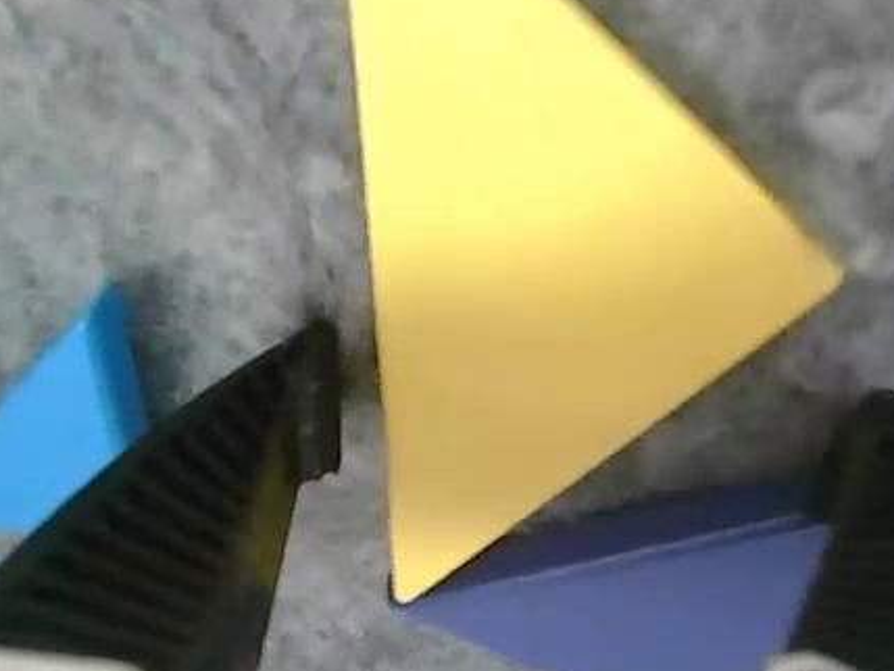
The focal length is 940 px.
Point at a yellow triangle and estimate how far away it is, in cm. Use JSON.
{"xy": [582, 259], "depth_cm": 10.0}
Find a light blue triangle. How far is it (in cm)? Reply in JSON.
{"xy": [71, 415], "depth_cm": 11.2}
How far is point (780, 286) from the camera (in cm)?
9.9
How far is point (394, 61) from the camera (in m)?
0.09
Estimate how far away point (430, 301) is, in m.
0.10
